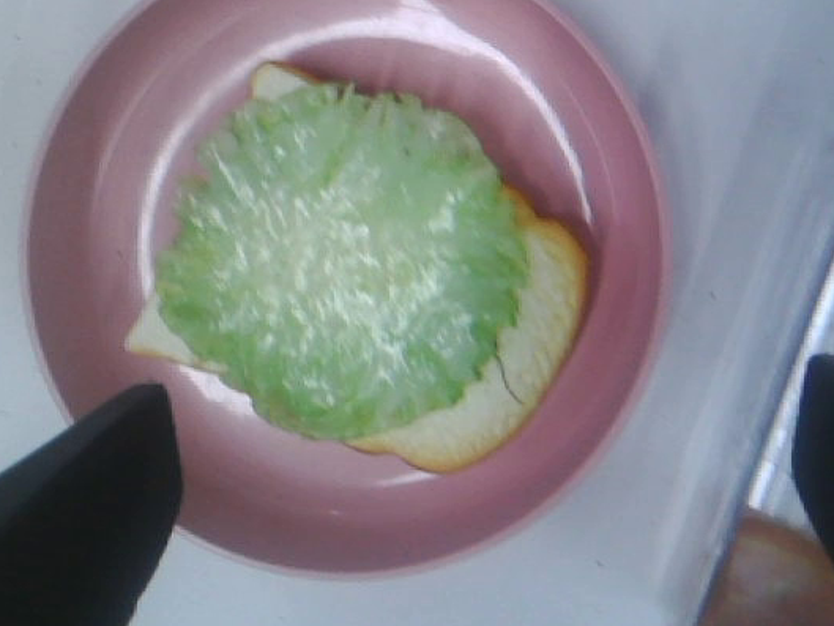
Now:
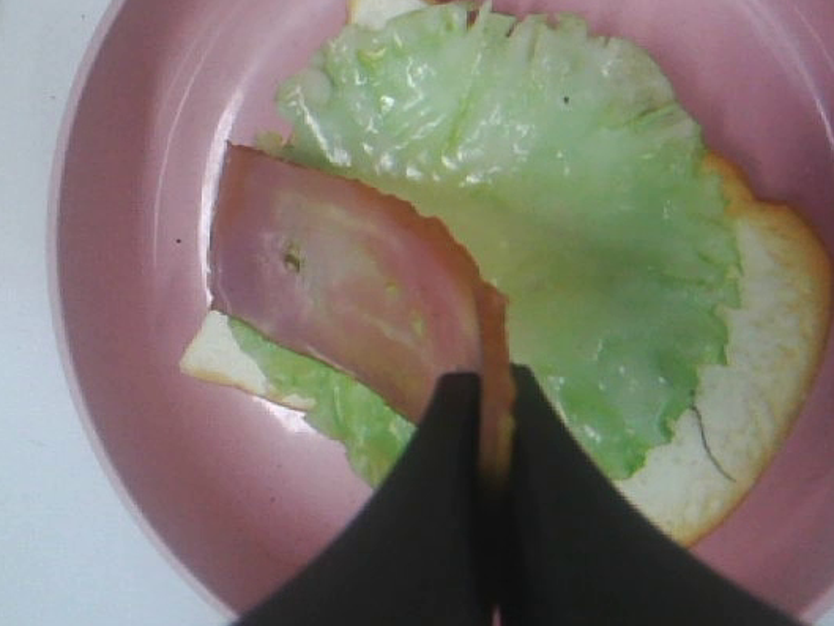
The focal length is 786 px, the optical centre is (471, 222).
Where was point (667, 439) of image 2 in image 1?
[478, 378]
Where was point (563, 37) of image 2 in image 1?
[405, 109]
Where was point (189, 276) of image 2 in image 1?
[128, 280]
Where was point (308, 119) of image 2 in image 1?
[220, 165]
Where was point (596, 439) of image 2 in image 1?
[431, 381]
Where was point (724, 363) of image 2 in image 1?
[515, 326]
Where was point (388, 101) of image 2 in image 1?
[280, 153]
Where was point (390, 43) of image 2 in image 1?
[281, 112]
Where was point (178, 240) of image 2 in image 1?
[119, 253]
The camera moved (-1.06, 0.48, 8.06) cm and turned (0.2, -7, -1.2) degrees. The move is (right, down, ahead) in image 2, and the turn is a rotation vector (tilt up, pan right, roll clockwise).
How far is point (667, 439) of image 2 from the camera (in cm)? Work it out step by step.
Same point in image 1: (478, 378)
Lens distortion: small
With the camera's turn undone = (478, 378) rotated by (-0.2, 7, 1.2) degrees = (571, 383)
Parallax in x = 571 - 667 = -96 px
Pixels from centre = 571 - 471 = 100 px
Depth = (focal length × move right - pixels from centre × move ahead) / parallax = (786 × (-1.06) - 100 × 8.06) / (-96) = (-833.16 - 806) / (-96) = -1639.16 / (-96) = 17.1 cm
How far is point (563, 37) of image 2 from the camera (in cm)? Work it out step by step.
Same point in image 1: (405, 109)
Lens distortion: small
With the camera's turn undone = (405, 109) rotated by (-0.2, 7, 1.2) degrees = (504, 112)
Parallax in y = 112 - 37 = 75 px
Pixels from centre = 112 - 222 = -110 px
Depth = (focal length × move down - pixels from centre × move ahead) / parallax = (786 × 0.48 - (-110) × 8.06) / 75 = (377.28 - (-886.6)) / 75 = 1263.88 / 75 = 16.9 cm
